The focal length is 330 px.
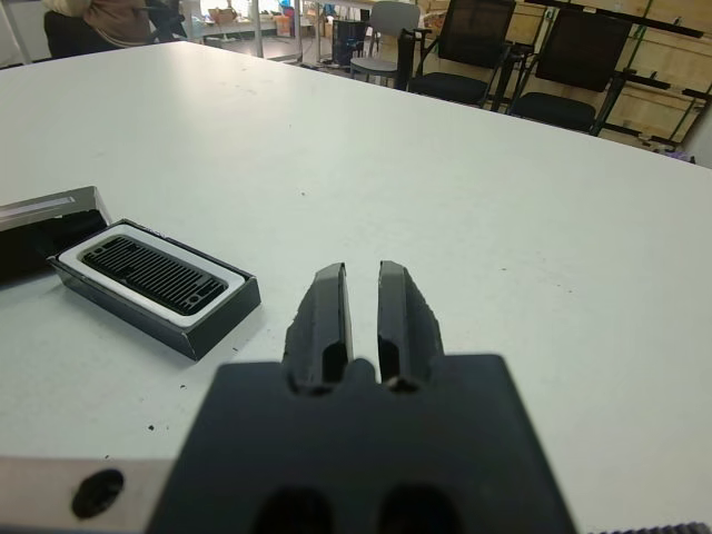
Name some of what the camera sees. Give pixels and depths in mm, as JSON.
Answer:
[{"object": "dark bar", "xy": [156, 272], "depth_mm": 181}, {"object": "person", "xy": [100, 17], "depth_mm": 1707}]

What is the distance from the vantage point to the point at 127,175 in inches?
11.79

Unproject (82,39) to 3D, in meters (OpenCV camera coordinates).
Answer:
(-1.551, -1.339, 1.717)

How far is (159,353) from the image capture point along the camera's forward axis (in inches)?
6.64

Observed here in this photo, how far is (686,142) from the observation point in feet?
6.991

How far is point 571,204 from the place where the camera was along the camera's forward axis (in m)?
0.330

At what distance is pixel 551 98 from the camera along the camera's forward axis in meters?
2.173

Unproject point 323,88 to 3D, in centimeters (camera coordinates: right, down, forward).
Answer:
(-7.7, -33.8, 56.6)

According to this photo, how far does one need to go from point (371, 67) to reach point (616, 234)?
2.541m

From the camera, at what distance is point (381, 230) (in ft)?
0.881

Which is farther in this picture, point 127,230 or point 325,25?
point 325,25

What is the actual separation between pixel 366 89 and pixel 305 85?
0.107 metres

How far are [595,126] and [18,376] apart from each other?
9.178 feet

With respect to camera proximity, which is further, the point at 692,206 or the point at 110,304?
the point at 692,206

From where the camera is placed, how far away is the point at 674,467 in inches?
5.82

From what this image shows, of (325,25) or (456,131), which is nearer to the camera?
(456,131)

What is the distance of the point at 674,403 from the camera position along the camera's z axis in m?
0.173

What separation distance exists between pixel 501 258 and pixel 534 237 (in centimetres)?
5.2
